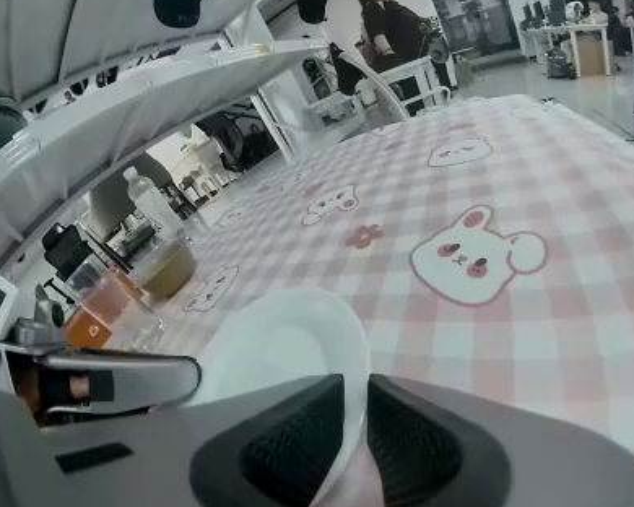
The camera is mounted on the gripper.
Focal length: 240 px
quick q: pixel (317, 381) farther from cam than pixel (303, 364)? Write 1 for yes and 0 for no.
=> 0
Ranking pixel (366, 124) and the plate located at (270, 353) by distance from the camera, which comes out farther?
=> Pixel (366, 124).
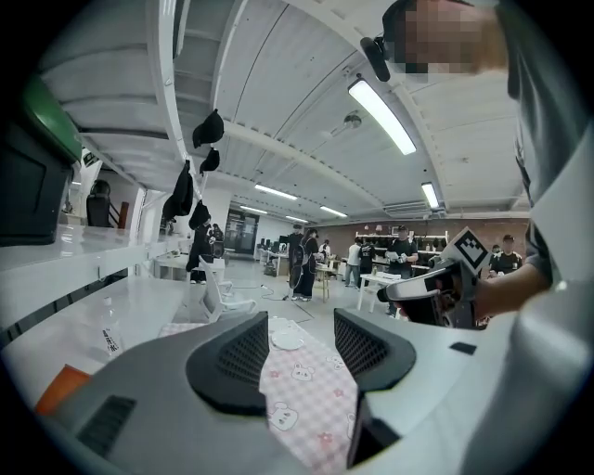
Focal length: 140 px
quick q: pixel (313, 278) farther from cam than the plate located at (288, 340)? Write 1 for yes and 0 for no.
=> 1
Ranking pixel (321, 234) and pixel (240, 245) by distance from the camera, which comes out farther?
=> Pixel (321, 234).
